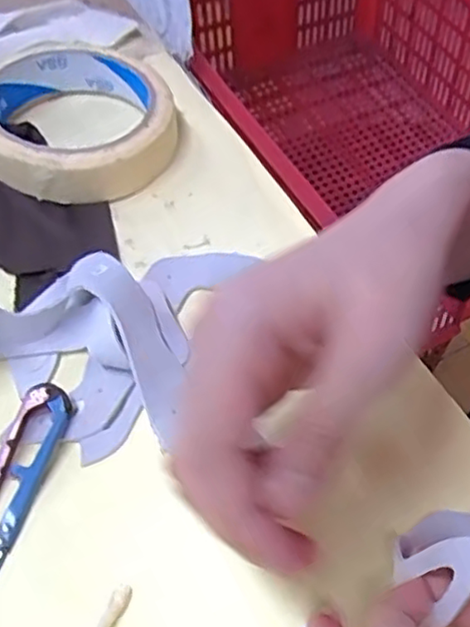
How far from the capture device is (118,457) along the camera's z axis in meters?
0.267

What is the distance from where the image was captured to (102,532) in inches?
9.61

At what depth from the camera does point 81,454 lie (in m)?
0.266

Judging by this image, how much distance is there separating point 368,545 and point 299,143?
0.857m

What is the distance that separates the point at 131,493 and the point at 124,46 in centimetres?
28.6

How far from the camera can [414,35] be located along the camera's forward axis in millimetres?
1066

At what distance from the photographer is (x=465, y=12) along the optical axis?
0.945 metres

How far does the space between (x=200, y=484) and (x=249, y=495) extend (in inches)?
0.54

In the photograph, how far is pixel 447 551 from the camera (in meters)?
0.178

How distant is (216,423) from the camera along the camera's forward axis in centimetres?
17.3

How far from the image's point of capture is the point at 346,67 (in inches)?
45.12

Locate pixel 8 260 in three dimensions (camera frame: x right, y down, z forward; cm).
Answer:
(-10.3, -1.9, 33.7)

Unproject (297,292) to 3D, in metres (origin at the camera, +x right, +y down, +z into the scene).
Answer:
(0.018, -0.004, 0.185)

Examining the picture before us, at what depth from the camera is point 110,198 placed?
0.363 metres

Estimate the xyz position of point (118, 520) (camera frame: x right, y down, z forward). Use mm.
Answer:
(-46, 82, 249)
